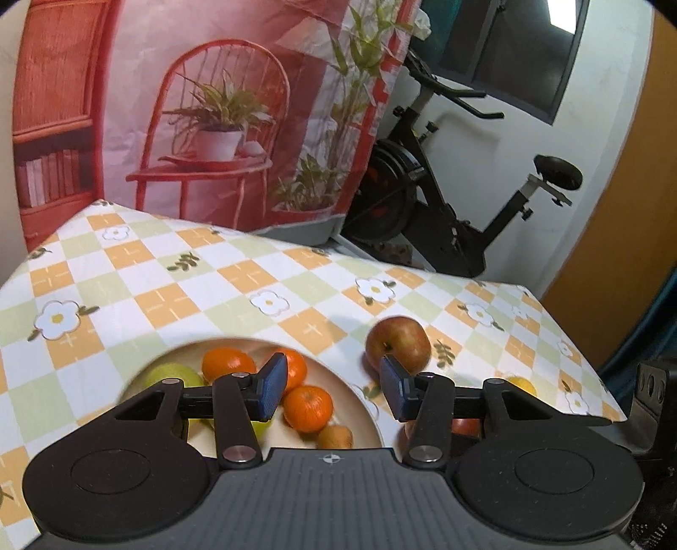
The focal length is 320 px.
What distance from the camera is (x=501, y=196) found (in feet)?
4.156

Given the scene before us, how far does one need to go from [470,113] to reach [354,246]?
0.869m

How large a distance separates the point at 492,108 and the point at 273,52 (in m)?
1.053

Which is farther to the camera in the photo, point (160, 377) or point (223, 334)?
point (223, 334)

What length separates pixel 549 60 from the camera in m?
0.952

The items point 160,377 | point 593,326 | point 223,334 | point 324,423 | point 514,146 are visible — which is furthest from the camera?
point 514,146

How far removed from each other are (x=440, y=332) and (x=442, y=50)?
1782 millimetres

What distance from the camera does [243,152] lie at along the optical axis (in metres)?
0.803

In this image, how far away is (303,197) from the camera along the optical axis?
1.116 metres

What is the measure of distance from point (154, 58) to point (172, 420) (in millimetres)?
713

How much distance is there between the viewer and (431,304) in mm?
443

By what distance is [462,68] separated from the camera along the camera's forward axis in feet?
4.189

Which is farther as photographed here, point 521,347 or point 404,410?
point 521,347

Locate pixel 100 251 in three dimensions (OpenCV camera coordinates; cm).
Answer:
(-29.1, -4.3, 31.6)

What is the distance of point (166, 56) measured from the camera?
0.468 m

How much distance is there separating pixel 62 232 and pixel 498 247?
156.7 cm

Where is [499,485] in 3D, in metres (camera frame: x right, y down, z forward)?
(0.032, 0.038, 0.045)

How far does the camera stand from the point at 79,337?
0.217 meters

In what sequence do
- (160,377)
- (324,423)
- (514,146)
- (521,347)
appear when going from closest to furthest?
(160,377) < (324,423) < (521,347) < (514,146)

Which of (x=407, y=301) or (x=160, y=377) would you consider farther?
(x=407, y=301)

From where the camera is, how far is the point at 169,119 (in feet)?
1.895

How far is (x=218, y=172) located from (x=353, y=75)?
576 millimetres

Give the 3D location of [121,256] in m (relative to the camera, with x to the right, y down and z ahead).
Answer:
(-0.259, -0.036, 0.325)
